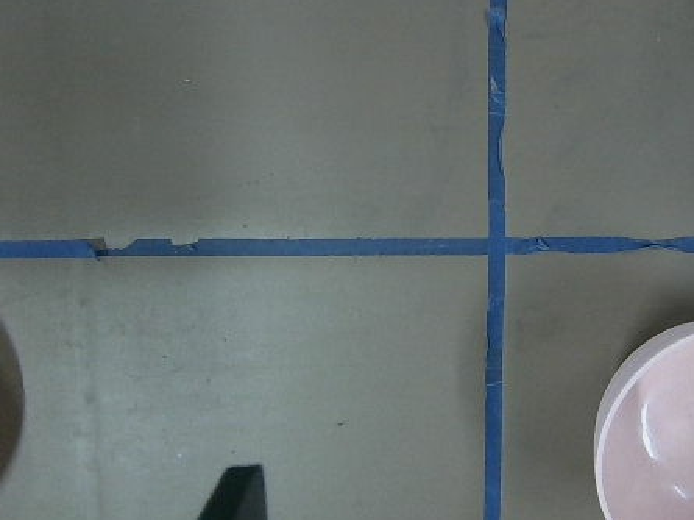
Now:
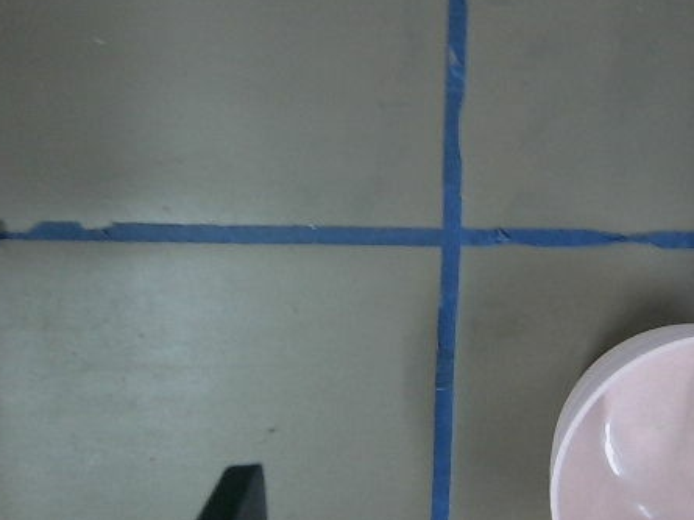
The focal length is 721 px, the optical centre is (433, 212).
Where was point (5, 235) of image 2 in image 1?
[106, 251]
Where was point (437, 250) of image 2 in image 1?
[484, 258]
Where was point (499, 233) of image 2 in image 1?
[540, 242]
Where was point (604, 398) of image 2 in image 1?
[637, 390]
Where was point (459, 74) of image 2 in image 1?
[501, 102]
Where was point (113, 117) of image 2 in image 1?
[200, 148]
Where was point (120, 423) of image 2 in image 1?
[205, 419]
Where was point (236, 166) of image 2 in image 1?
[307, 187]
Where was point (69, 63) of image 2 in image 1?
[163, 101]
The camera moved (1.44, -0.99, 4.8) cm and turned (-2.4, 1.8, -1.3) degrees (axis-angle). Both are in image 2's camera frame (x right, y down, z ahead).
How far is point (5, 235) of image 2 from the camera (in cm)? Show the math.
Match in image 1: (106, 251)
Lens distortion: small
Corrected for the turn = (106, 251) rotated by (2.4, -1.8, 1.3) degrees = (78, 213)
Parallax in x = 78 - 5 = 73 px
Pixels from centre = 78 - 433 = -355 px
Depth = (focal length * move right - pixels from centre * move ahead) / parallax = (721 * 1.44 - (-355) * 4.8) / 73 = (1038.24 - (-1704)) / 73 = 2742.24 / 73 = 37.6 cm
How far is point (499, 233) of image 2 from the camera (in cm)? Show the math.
Match in image 1: (540, 242)
Lens distortion: small
Corrected for the turn = (540, 242) rotated by (2.4, -1.8, 1.3) degrees = (516, 214)
Parallax in y = 214 - 233 = -19 px
Pixels from centre = 214 - 212 = 2 px
Depth = (focal length * move down - pixels from centre * move ahead) / parallax = (721 * (-0.99) - 2 * 4.8) / (-19) = (-713.79 - 9.6) / (-19) = -723.39 / (-19) = 38.1 cm
